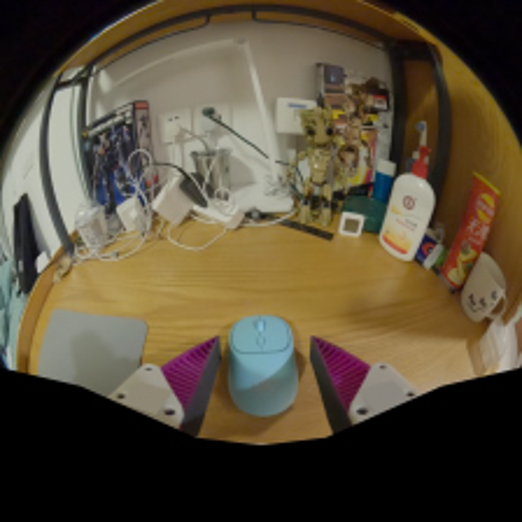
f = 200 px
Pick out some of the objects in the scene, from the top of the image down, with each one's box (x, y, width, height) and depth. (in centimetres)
1. boxed action figure: [82, 100, 79, 117], 31.3 cm
2. gold robot figurine: [289, 107, 49, 119], 31.3 cm
3. white pump bottle: [380, 147, 56, 114], 24.3 cm
4. blue bottle: [373, 158, 23, 45], 38.9 cm
5. white power adapter: [151, 177, 42, 49], 36.6 cm
6. white power adapter: [117, 196, 30, 37], 37.7 cm
7. small white digital thermometer: [338, 212, 28, 26], 34.7 cm

